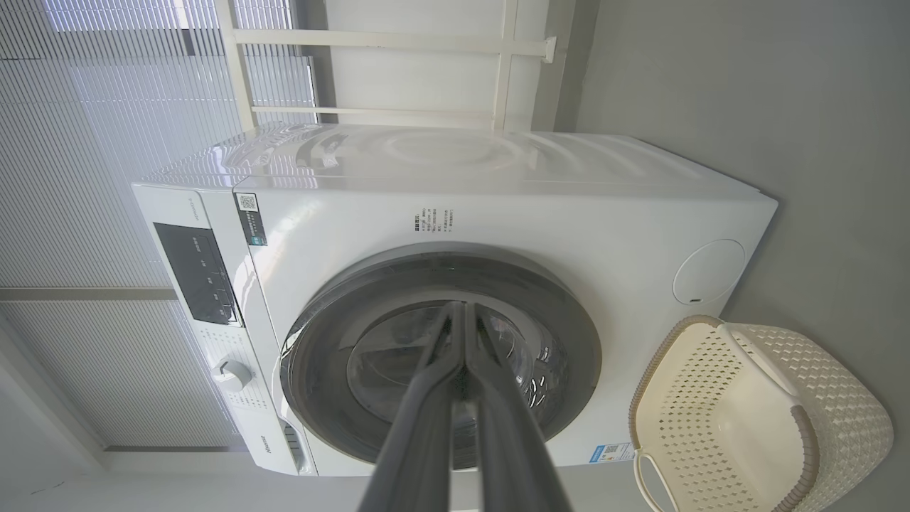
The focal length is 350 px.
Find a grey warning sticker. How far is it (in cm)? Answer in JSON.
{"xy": [434, 219], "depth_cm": 40.4}
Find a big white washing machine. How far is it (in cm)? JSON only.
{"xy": [330, 228], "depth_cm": 40.4}
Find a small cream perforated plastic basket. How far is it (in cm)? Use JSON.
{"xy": [763, 432], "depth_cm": 46.0}
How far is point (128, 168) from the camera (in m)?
1.132
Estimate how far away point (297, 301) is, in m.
0.454
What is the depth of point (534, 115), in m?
1.105
